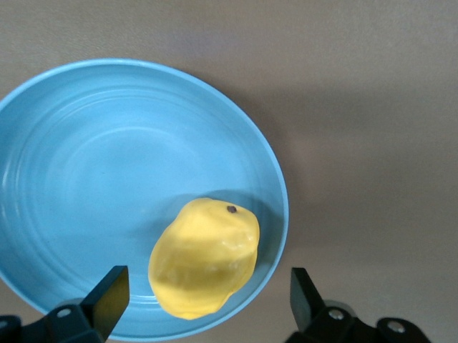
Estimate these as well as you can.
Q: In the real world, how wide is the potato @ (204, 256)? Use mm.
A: 79 mm
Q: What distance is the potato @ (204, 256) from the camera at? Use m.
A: 0.159 m
